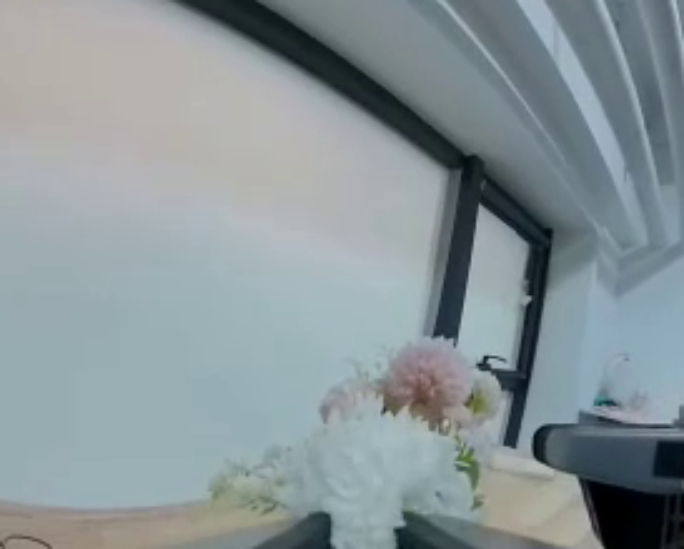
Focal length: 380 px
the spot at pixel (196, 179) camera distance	86.6 centimeters
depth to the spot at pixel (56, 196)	67.1 centimeters
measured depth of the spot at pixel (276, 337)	101.3 centimeters
